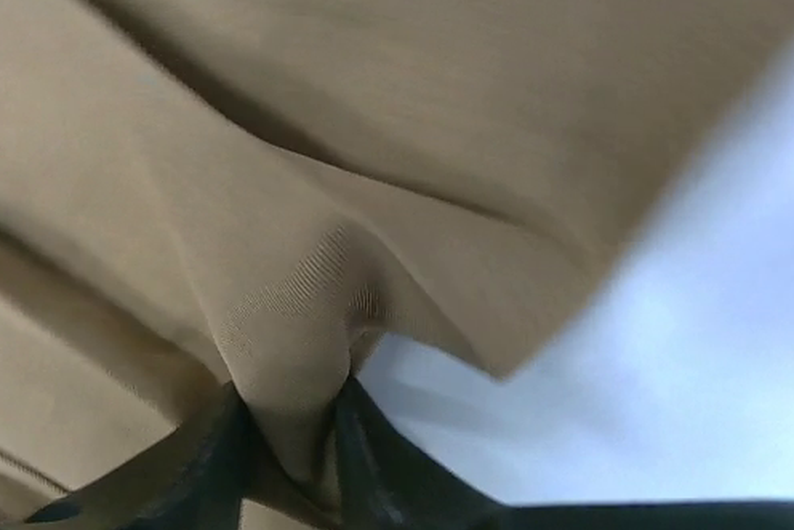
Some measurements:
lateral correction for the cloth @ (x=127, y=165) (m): 0.035 left
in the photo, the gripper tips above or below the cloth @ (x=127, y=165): below
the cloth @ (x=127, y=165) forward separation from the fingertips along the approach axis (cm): 3.1
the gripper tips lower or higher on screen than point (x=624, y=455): higher
